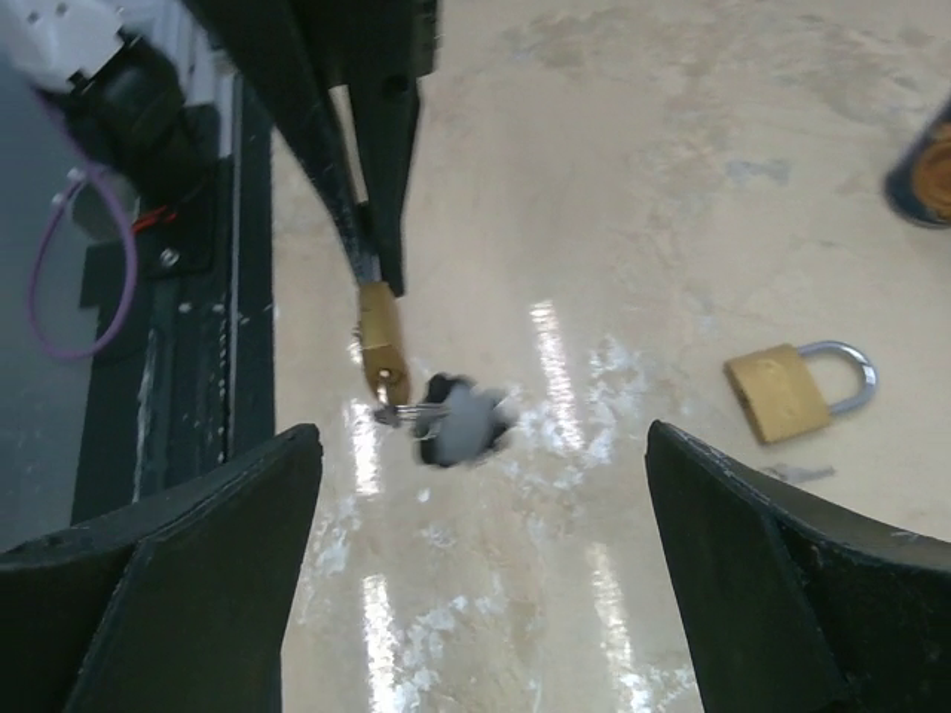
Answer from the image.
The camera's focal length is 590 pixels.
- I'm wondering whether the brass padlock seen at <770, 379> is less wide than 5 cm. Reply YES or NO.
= NO.
